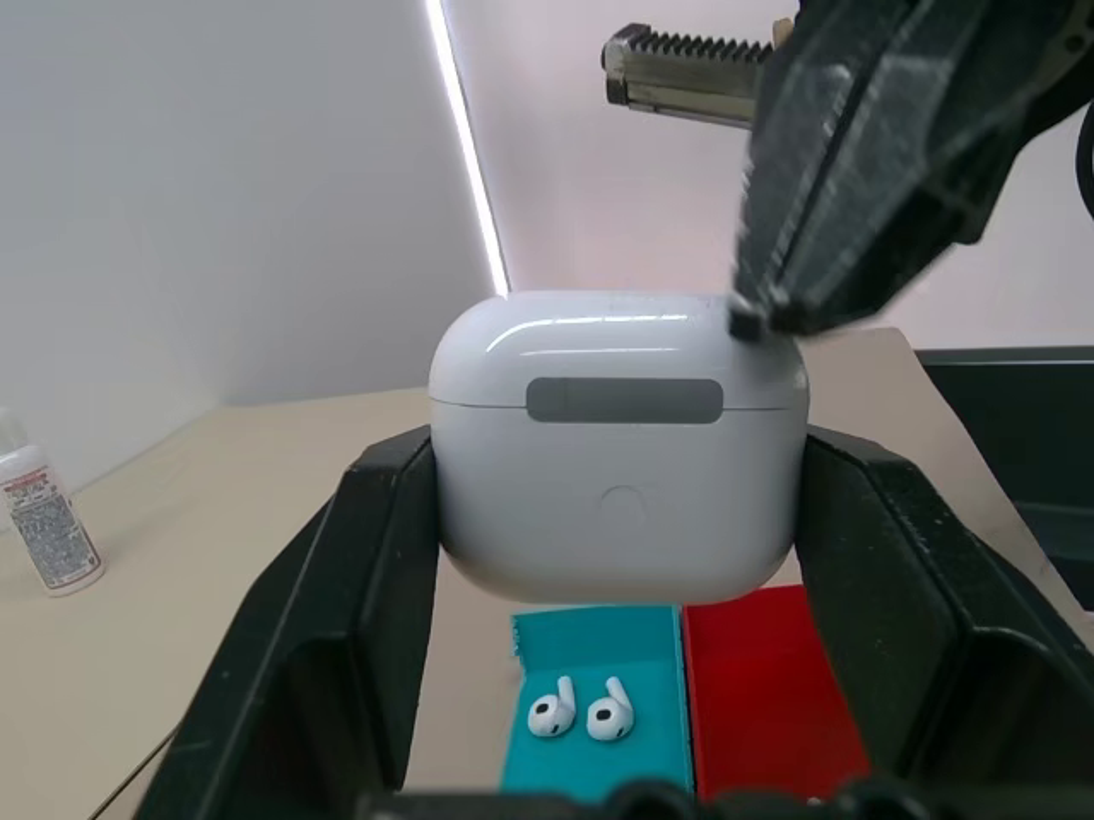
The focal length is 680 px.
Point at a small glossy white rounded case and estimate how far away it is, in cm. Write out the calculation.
Location: (617, 443)
Edge pixels: (435, 447), (802, 447)
Span in the image = 802 - 435 = 367 px
True span ≈ 4.8 cm
Depth = focal length · true span / span in the image = 680 · 4.8 / 367 = 8.9 cm
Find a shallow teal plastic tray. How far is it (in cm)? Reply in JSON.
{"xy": [600, 675], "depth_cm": 28.1}
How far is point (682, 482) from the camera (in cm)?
8.6
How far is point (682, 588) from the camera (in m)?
0.09
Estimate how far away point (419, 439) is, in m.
0.09
